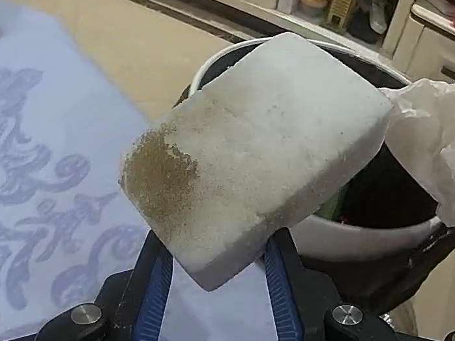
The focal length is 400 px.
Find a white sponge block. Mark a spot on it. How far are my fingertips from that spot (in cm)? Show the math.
Where the fingertips would meet: at (213, 244), depth ≈ 13.1 cm
White sponge block: at (257, 149), depth ≈ 11.0 cm
Ahead = object depth − fingertip depth = 11.0 − 13.1 = -2.1 cm
Right of the fingertips ≈ 1.2 cm
Down from the fingertips ≈ -3.2 cm
Total distance = √(ahead² + right² + down²) = √((-2.1)² + 1.2² + (-3.2)²) = 4.0 cm
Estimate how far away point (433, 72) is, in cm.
103.1
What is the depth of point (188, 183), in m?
0.109
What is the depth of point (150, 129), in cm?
12.3
